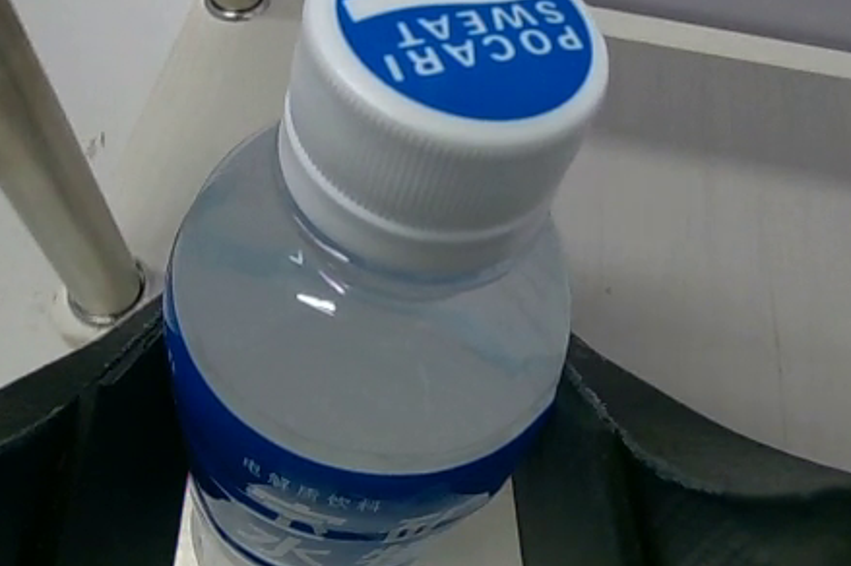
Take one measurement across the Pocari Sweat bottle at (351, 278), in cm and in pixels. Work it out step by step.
Physical span ≈ 5.7 cm
Edge pixels: (173, 252), (568, 310)
Apparent span = √((568 - 173)² + (310 - 252)²) = 399 px
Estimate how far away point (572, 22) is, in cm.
8.0
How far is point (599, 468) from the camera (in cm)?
7.8
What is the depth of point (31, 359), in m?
0.331
